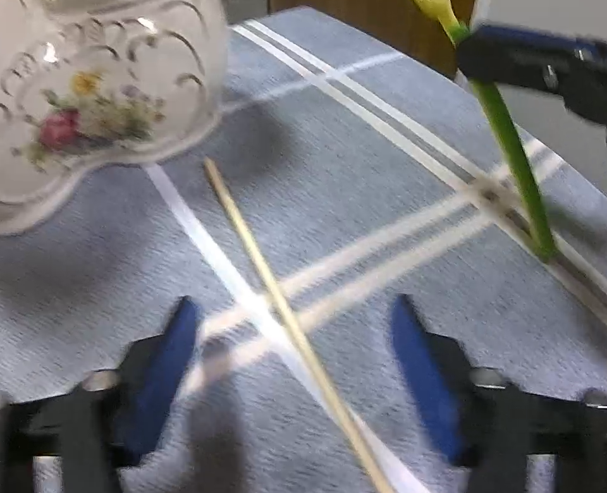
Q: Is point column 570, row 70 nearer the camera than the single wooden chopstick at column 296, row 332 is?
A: Yes
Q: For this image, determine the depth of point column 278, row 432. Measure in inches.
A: 4.5 inches
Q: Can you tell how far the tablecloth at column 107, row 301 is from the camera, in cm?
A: 13.7 centimetres
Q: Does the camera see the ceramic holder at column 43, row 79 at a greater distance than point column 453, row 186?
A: No
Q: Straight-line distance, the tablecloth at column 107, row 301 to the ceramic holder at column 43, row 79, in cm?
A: 9.0 centimetres
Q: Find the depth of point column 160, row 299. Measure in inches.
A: 5.5 inches
